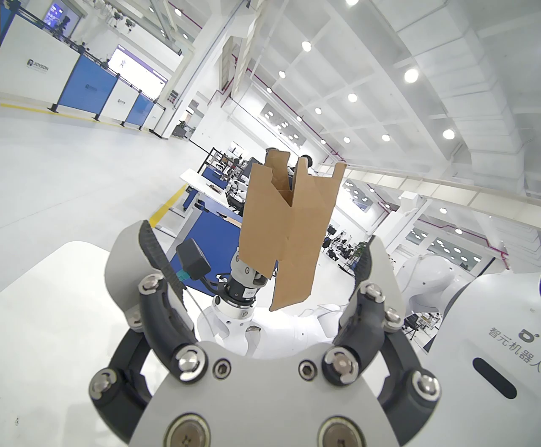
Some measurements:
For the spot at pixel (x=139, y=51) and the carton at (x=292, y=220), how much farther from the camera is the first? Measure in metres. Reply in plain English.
Just about 4.67 meters.
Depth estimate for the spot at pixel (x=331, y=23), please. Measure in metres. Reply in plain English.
The spot at pixel (x=331, y=23) sits about 3.13 meters away.
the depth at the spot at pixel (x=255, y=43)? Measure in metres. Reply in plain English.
It's about 5.08 meters away.
